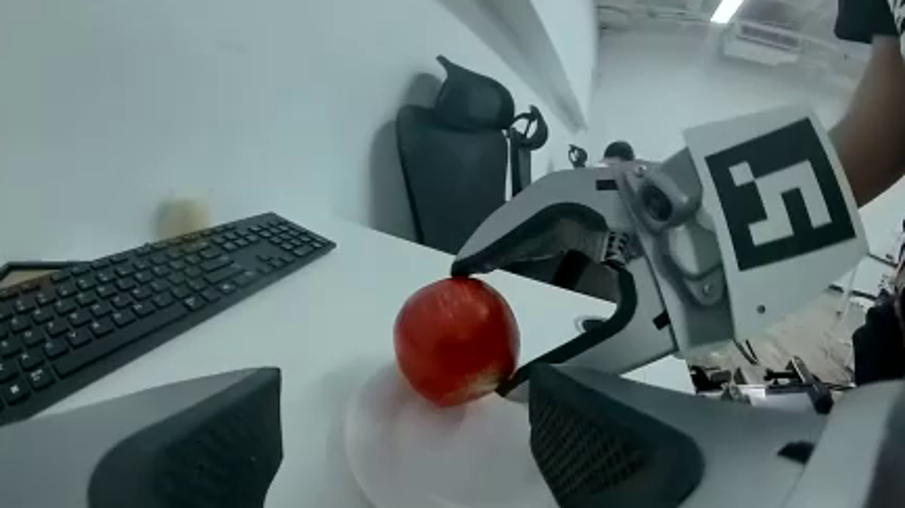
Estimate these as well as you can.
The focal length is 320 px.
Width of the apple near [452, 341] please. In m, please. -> 0.071 m
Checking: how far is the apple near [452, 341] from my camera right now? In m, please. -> 0.158 m
